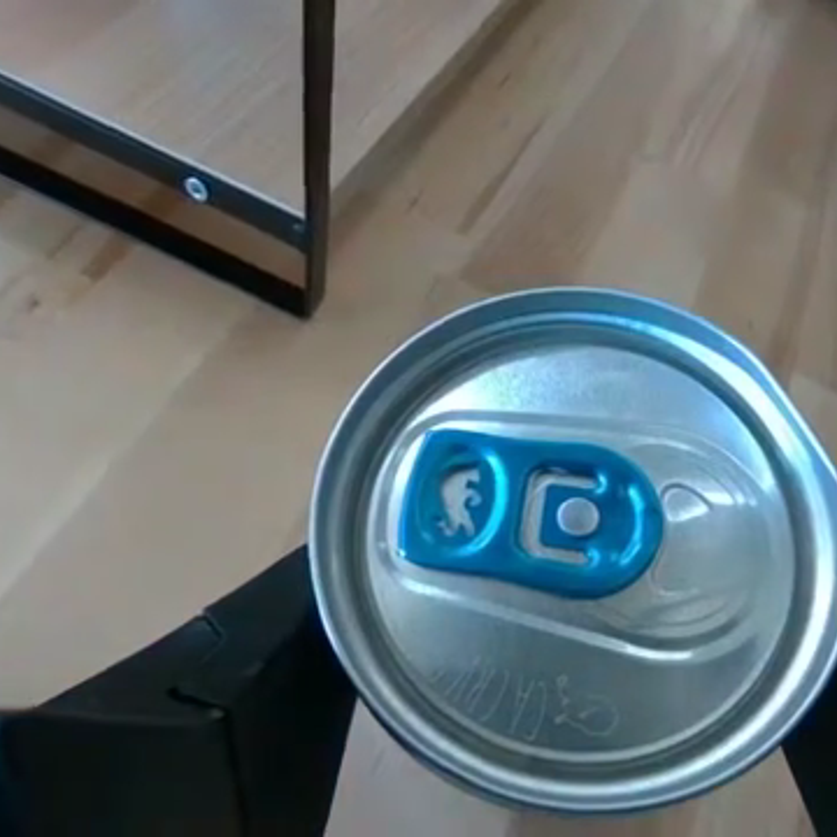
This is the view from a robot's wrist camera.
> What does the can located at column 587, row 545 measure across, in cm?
approximately 5.4 centimeters
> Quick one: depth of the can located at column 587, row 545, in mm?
approximately 78 millimeters
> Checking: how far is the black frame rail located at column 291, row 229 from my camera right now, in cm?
approximately 21.2 centimeters
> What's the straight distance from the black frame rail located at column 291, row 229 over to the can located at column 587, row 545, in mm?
approximately 164 millimeters
